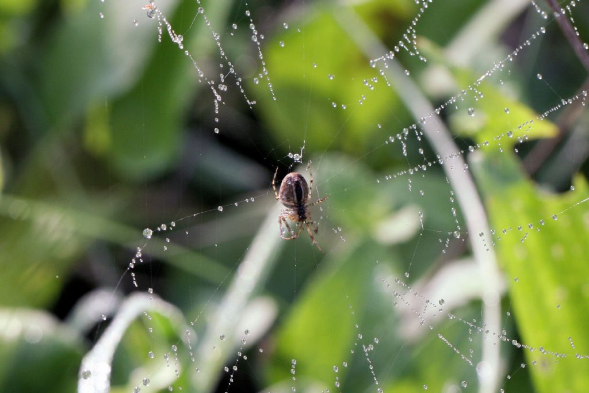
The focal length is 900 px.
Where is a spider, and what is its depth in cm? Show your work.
Location: (297, 203)
Endpoints: (291, 172), (319, 250)
Span in pixels = √((319 − 291)² + (250 − 172)²) = 83 px
True span ≈ 1.2 cm
Depth = focal length × true span ÷ span in pixels = 900 × 1.2 ÷ 83 = 13.0 cm
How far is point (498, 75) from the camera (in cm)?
13.2
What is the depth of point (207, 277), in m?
0.130
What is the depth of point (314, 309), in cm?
11.7
